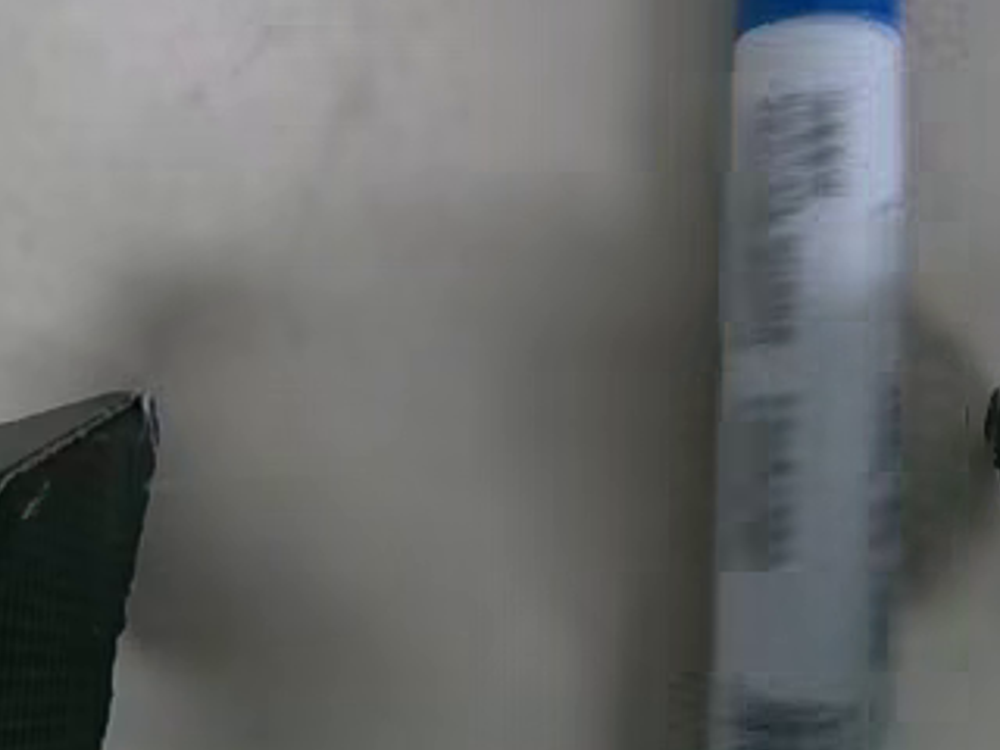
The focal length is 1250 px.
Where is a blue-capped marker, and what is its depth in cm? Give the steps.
Pixel: (804, 417)
Endpoints: (720, 367), (901, 370)
Span in the image = √((901 - 720)² + (370 - 367)²) = 181 px
Actual span ≈ 1.4 cm
Distance = focal length × actual span / span in the image = 1250 × 1.4 / 181 = 9.7 cm
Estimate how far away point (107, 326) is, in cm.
10.5
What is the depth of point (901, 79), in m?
0.103
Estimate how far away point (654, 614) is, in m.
0.102
